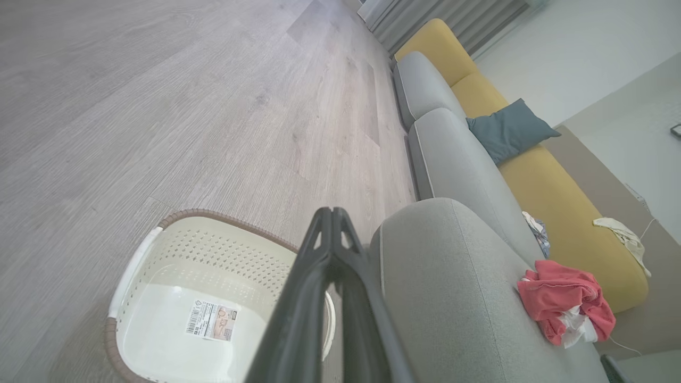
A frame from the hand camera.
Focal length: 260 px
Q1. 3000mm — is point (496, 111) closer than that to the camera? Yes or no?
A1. Yes.

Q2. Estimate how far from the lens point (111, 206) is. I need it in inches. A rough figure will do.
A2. 17in, roughly.

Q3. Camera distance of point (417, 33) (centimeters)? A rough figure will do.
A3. Depth: 269cm.

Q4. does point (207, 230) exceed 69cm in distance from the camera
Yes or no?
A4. No.

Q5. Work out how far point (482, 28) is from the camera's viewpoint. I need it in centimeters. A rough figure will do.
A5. 329cm from the camera.

